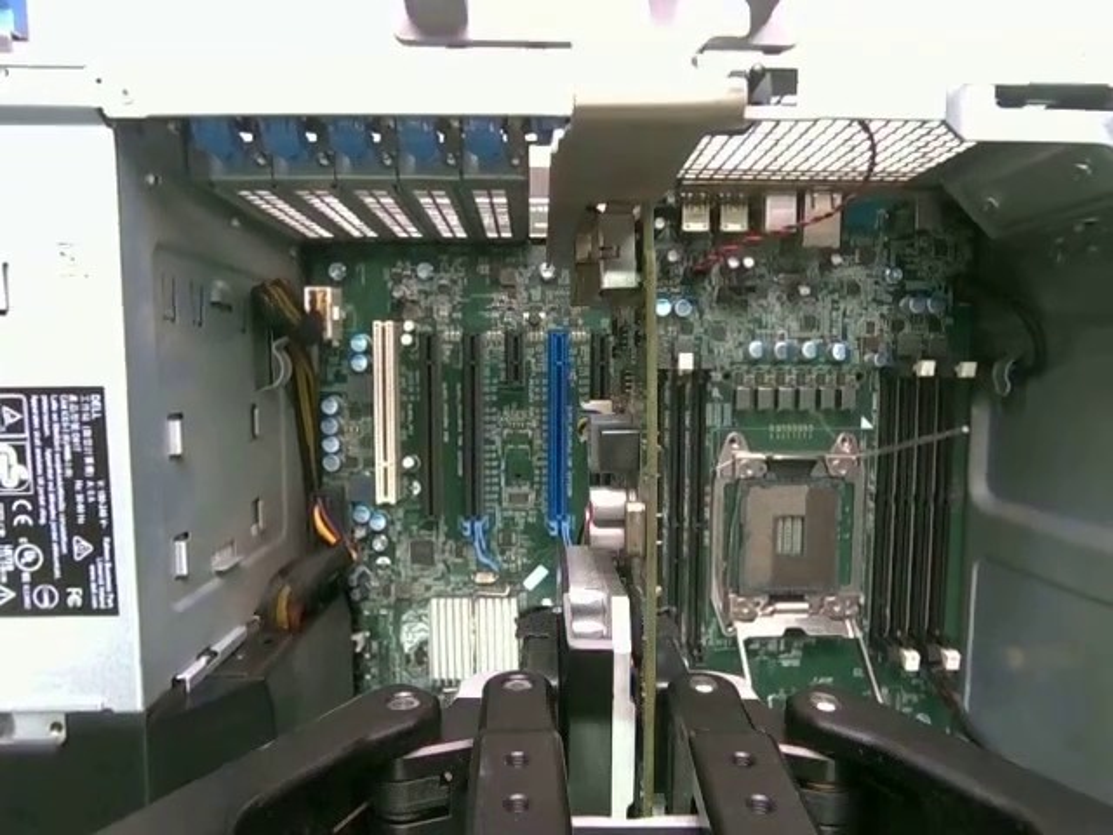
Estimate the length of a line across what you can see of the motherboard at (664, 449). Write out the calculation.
Real span ≈ 31.4 cm
Edges: (322, 436), (958, 461)
Span in pixels = √((958 - 322)² + (461 - 436)²) = 636 px
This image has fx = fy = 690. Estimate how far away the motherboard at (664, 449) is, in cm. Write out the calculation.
Depth = focal length · real span / span in pixels = 690 · 31.4 / 636 = 34.1 cm
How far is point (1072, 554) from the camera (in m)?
0.279
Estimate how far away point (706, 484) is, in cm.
33.9
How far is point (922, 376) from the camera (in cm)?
33.2
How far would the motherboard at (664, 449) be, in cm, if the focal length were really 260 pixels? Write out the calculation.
Depth = focal length · real span / span in pixels = 260 · 31.4 / 636 = 12.8 cm
